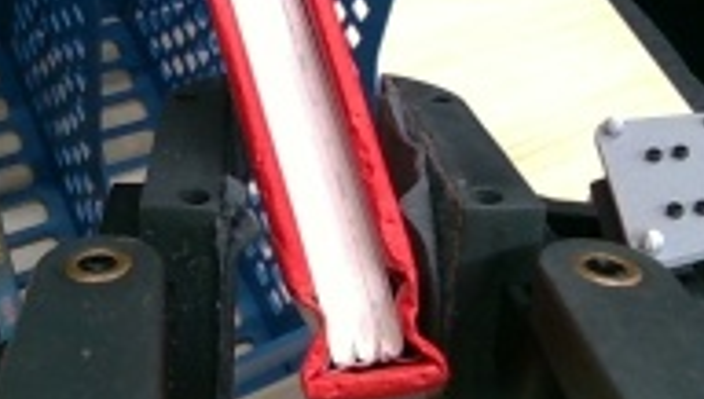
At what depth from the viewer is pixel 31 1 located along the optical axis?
39.5 centimetres

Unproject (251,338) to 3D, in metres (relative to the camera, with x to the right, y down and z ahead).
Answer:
(-0.059, 0.078, 0.460)

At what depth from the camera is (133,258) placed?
7.1cm

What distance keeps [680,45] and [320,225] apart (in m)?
1.56

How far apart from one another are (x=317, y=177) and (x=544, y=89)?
22.66 inches

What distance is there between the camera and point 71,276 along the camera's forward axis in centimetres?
6.8

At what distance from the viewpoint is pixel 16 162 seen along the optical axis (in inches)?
17.57

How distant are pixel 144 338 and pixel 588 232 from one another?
0.26 metres

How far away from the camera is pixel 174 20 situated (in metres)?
0.45

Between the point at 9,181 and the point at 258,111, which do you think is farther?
the point at 9,181

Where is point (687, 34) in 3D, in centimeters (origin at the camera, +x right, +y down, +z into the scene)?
(59.6, -30.1, 149.6)

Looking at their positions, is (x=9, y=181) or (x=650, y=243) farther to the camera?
(x=9, y=181)

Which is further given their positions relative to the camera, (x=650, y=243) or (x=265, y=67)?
(x=650, y=243)

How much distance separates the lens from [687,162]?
243 millimetres

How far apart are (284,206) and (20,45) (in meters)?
0.41

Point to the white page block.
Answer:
(273,34)

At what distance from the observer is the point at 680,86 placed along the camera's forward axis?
4.820 feet

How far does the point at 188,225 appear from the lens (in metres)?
0.08
